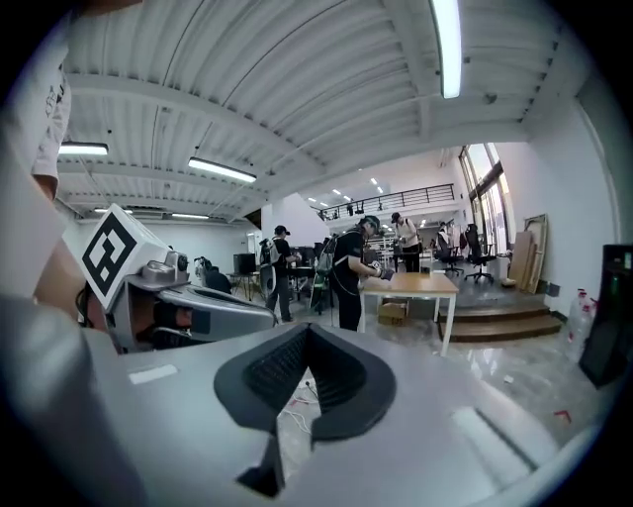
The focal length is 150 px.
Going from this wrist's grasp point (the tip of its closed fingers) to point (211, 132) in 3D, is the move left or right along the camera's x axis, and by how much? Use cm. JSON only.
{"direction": "left", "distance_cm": 137.7}

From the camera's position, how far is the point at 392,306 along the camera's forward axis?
193.2 cm

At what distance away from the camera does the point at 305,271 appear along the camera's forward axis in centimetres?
280.3

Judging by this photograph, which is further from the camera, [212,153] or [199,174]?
[199,174]

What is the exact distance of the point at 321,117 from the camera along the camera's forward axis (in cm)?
150.2

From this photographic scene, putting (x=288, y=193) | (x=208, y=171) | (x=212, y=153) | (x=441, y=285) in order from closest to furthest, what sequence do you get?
(x=441, y=285)
(x=212, y=153)
(x=208, y=171)
(x=288, y=193)

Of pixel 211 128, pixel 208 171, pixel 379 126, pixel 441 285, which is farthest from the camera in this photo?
pixel 208 171

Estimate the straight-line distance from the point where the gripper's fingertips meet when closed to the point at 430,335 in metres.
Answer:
2.259

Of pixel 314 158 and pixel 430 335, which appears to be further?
pixel 314 158

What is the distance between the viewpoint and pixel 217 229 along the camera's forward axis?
488.7 cm

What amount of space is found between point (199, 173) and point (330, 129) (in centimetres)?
266.2

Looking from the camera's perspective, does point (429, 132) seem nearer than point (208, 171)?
Yes

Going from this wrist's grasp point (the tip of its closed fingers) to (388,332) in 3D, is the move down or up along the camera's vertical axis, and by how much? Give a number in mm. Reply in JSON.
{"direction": "down", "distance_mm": 1075}

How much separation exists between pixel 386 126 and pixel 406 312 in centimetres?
265.8

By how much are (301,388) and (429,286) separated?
1531mm

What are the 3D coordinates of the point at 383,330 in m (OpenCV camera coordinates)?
(0.986, 1.134, 1.838)

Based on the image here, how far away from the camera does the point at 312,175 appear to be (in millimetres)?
2791

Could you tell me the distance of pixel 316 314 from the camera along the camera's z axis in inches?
103.32

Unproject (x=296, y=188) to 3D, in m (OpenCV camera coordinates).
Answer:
(-0.370, -1.339, 3.141)

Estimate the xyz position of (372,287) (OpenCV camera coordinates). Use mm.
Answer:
(631, 406, 1503)

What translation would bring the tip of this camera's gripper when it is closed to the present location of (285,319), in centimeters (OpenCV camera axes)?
(-48.4, 118.6, 237.9)

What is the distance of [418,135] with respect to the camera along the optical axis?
1.642m

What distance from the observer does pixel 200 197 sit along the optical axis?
11.548ft

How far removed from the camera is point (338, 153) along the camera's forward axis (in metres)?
2.349

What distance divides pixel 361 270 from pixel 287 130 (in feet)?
6.652

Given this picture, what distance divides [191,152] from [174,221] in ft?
12.062

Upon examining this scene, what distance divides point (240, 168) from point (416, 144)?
305.6cm
